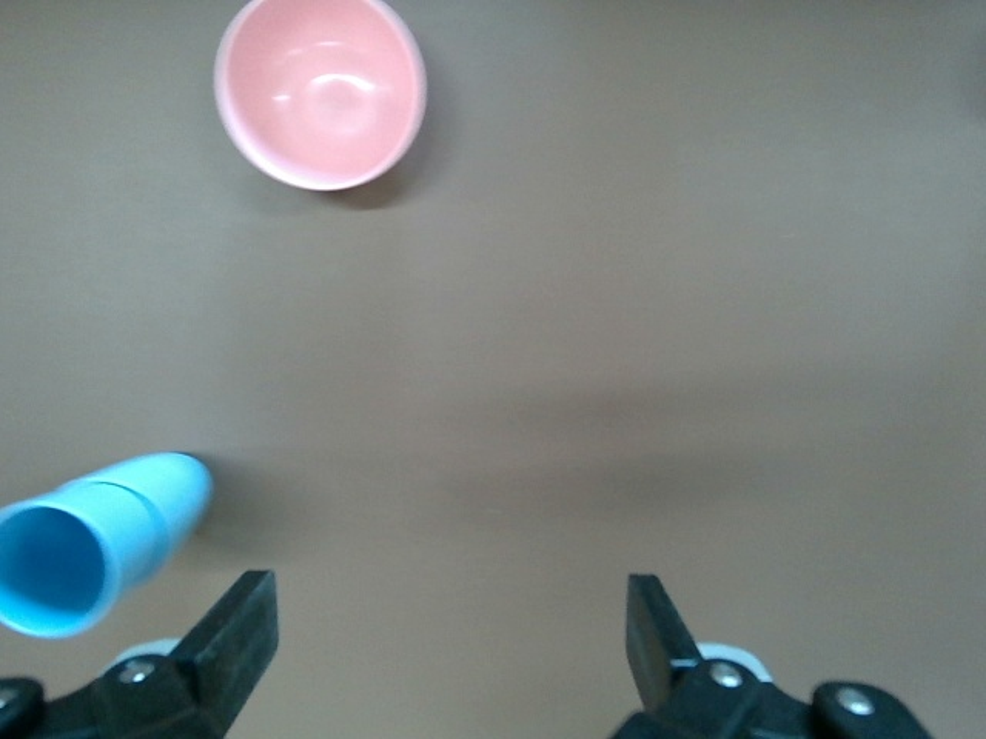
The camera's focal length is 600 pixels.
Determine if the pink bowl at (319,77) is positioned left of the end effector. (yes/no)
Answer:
Yes.
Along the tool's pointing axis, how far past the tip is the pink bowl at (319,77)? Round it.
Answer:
31 centimeters in the pointing direction.
